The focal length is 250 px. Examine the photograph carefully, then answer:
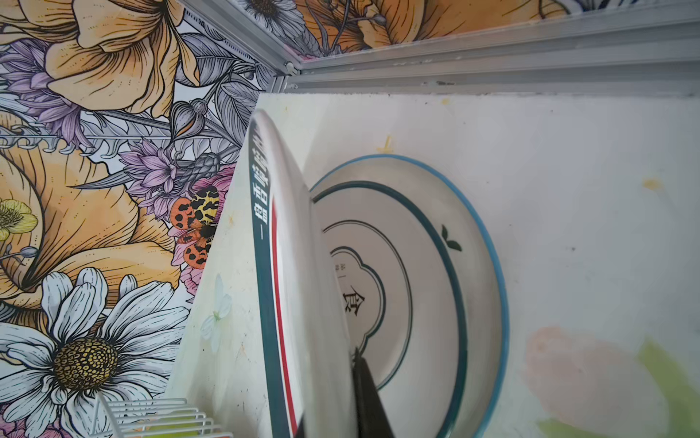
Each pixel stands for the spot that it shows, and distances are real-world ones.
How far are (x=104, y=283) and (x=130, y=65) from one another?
0.311 meters

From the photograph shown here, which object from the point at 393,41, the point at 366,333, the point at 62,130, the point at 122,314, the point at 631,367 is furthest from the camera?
the point at 122,314

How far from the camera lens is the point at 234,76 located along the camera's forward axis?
16.09 inches

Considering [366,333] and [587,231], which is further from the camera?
[366,333]

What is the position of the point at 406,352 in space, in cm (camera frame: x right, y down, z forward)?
(3.9, 6.9, 15.0)

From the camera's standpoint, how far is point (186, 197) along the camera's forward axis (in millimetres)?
426

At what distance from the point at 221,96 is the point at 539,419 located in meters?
0.508

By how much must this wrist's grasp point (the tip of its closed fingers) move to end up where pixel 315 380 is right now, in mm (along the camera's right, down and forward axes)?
(-7, -7, -18)

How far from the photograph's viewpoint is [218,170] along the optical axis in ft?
1.453

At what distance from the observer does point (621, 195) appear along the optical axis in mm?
109

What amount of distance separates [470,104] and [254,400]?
13.24 inches

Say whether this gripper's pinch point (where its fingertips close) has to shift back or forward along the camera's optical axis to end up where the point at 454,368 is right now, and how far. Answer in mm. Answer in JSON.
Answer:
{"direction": "forward", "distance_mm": 39}

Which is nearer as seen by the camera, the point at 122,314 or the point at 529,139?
the point at 529,139

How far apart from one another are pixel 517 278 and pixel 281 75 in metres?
0.461

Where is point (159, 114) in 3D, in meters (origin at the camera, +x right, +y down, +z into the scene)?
(-0.274, -0.166, 0.367)

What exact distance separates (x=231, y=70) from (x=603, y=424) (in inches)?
20.90

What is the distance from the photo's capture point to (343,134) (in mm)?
248

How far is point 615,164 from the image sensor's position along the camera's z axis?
0.369 feet

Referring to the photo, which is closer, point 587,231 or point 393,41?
point 587,231

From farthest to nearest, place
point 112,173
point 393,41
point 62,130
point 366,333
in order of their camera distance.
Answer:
1. point 112,173
2. point 62,130
3. point 393,41
4. point 366,333

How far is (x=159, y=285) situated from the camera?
447mm

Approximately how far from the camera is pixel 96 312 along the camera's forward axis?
401mm

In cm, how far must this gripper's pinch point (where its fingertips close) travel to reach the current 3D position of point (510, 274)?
10.3

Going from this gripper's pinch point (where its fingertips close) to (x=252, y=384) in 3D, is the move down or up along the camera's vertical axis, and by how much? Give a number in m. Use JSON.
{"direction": "down", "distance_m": 0.114}

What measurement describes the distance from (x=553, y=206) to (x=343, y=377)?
12.9 centimetres

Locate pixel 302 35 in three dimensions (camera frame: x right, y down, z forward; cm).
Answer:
(-5.8, -26.5, 35.2)

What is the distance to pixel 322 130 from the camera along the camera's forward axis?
275mm
